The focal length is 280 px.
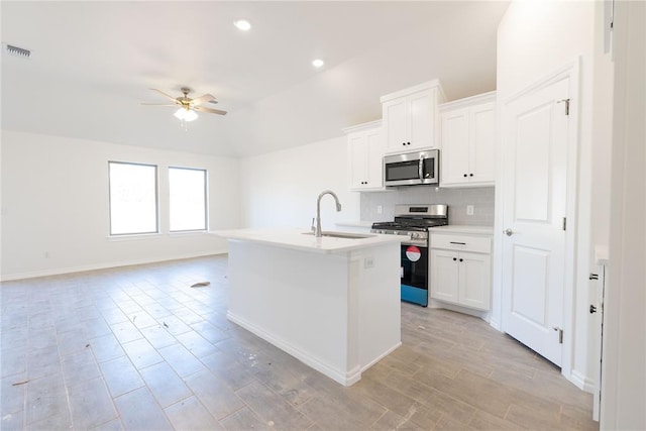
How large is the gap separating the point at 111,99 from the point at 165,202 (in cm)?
242

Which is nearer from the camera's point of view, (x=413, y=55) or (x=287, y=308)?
(x=287, y=308)

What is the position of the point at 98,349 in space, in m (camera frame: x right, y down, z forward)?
(-1.93, 1.16, 2.44)

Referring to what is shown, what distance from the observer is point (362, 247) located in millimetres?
1988

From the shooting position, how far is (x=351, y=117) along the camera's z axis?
4.63 metres

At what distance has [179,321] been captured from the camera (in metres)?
3.03

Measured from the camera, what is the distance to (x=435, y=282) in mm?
3328

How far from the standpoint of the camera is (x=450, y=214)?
379 cm

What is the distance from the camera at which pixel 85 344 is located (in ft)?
8.30

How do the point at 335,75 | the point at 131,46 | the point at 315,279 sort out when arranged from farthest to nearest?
the point at 335,75
the point at 131,46
the point at 315,279

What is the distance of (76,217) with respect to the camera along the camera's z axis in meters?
5.26

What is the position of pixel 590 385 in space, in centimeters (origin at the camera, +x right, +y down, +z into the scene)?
(175, 111, 185)

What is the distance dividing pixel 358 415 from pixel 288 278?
1092 mm

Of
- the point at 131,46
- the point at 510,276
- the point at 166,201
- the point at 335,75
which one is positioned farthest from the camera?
the point at 166,201

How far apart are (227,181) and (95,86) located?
360 centimetres

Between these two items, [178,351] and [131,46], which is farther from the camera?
[131,46]

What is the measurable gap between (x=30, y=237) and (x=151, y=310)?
11.1ft

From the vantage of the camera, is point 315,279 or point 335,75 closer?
point 315,279

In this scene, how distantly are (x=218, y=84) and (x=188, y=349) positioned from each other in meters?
3.48

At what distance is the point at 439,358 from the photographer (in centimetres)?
227

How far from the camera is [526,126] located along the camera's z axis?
2.41 m

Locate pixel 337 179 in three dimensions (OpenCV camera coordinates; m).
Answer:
(0.27, -0.68, 5.29)

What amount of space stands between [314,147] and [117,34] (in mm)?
3432
